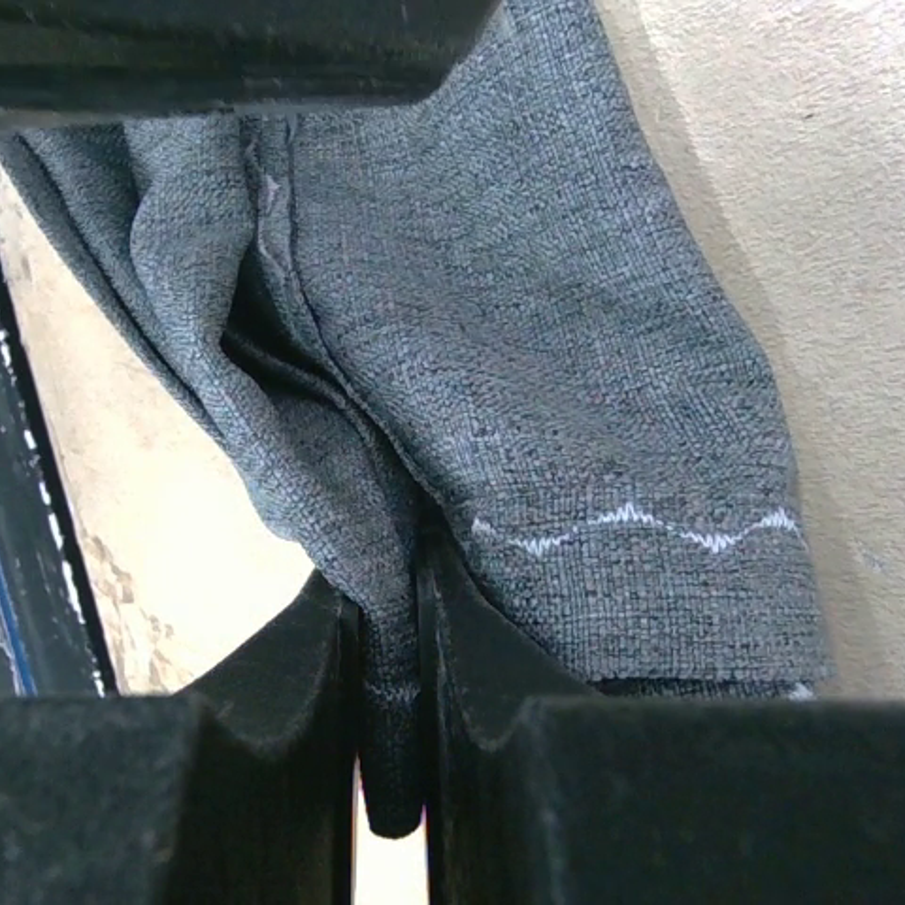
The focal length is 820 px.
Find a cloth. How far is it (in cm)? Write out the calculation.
Position in the image: (404, 283)
Edge pixels: (249, 488), (704, 264)
Apparent span = sqrt((704 - 249)^2 + (488 - 264)^2) = 507 px
True span ≈ 7.9 cm
Distance from the camera = focal length * true span / apparent span = 820 * 7.9 / 507 = 12.8 cm
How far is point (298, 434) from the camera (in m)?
0.132
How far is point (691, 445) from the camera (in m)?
0.123
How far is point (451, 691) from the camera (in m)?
0.079
